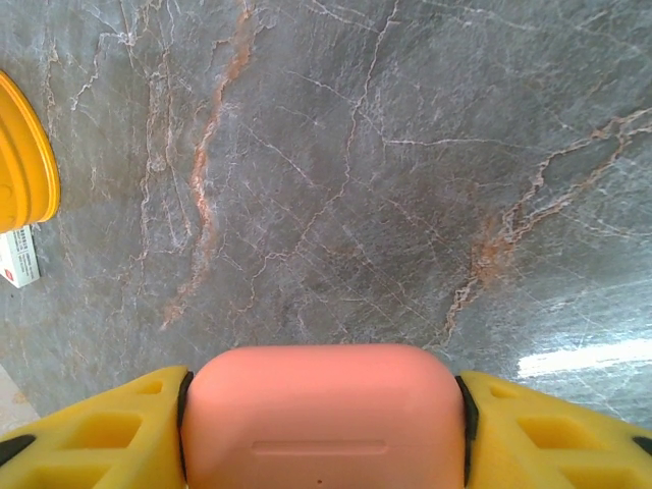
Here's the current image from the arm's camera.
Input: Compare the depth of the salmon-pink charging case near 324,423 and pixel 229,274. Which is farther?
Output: pixel 229,274
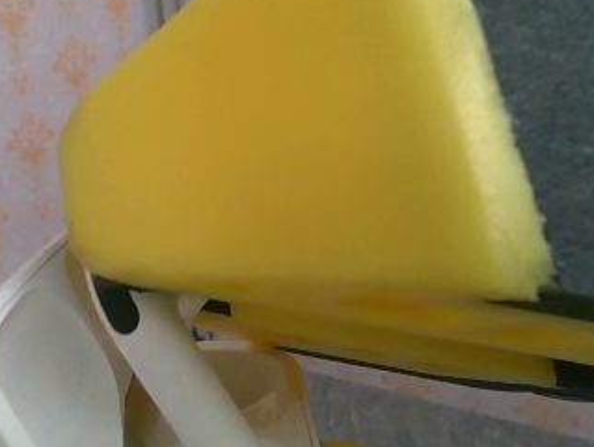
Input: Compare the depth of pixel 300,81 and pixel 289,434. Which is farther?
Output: pixel 289,434
